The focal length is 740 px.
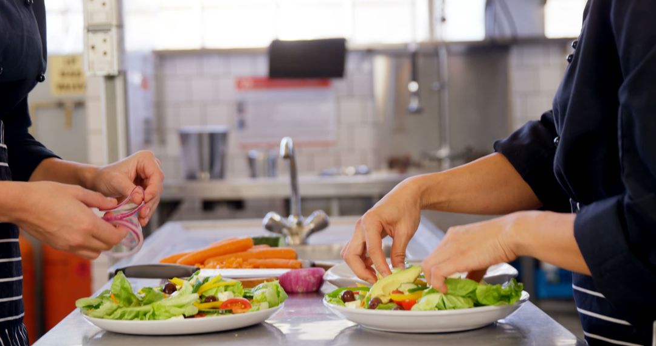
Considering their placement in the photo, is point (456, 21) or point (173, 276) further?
point (456, 21)

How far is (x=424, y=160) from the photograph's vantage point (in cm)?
535

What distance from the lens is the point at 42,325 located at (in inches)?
182

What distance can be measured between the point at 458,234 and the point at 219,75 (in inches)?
194

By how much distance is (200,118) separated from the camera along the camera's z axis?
5812 mm

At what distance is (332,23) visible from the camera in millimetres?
5922

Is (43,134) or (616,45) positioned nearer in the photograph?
(616,45)

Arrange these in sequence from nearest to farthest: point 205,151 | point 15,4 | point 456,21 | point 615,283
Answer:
point 615,283 → point 15,4 → point 205,151 → point 456,21

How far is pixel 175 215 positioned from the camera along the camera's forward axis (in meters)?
5.18

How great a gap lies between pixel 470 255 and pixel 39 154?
1.04 meters

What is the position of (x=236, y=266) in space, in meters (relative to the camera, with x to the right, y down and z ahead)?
(-0.21, 0.22, 1.72)

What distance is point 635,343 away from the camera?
1.14m

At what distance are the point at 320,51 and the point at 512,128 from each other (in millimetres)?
2918

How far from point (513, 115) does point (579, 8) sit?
4.61 feet

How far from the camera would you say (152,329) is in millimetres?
1111

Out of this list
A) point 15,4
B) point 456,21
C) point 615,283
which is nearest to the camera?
point 615,283

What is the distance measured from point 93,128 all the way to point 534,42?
3.16 m

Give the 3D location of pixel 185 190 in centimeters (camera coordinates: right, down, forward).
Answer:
(-86, 11, 448)

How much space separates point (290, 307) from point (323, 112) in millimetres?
4463

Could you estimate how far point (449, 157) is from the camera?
5.22 metres

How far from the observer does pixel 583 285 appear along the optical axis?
1240mm

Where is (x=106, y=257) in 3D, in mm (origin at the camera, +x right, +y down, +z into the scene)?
(-1132, 431, 3777)
